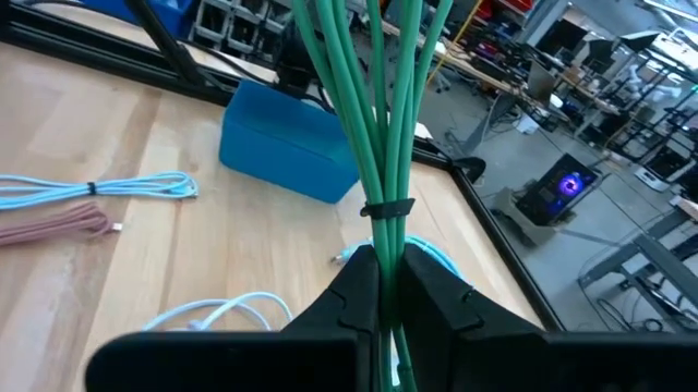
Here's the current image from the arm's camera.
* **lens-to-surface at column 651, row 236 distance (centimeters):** 226.7
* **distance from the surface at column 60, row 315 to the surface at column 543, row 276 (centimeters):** 264.2
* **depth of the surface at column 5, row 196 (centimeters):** 28.8
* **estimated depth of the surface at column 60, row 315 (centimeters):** 24.7
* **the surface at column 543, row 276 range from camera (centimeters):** 236.2
